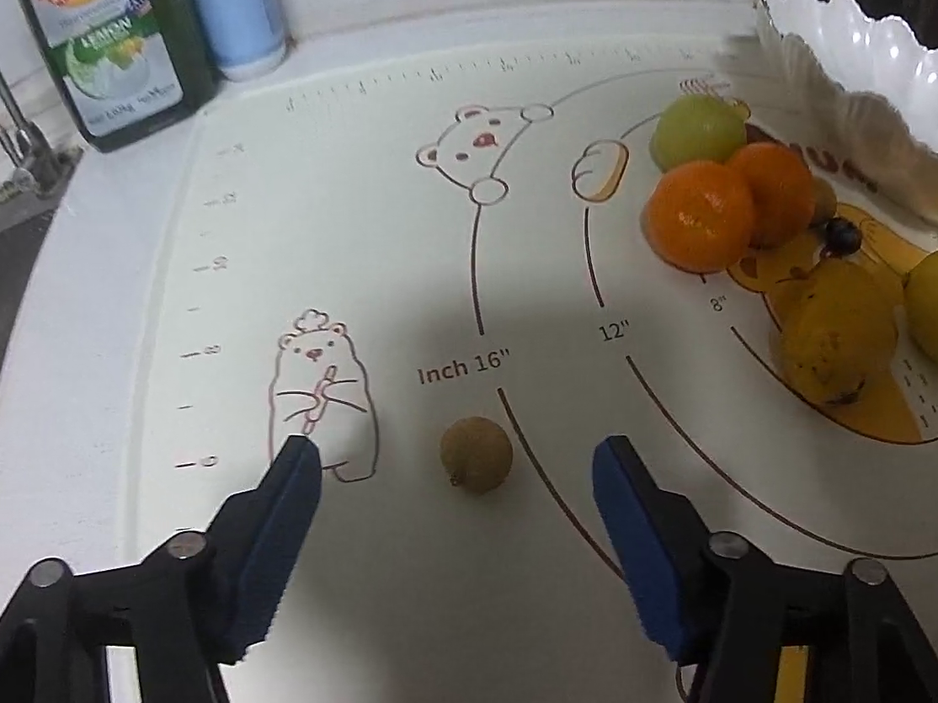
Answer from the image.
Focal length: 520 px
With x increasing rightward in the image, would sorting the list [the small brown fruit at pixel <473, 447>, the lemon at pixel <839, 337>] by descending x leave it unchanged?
No
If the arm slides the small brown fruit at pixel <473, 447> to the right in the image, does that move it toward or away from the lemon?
Toward
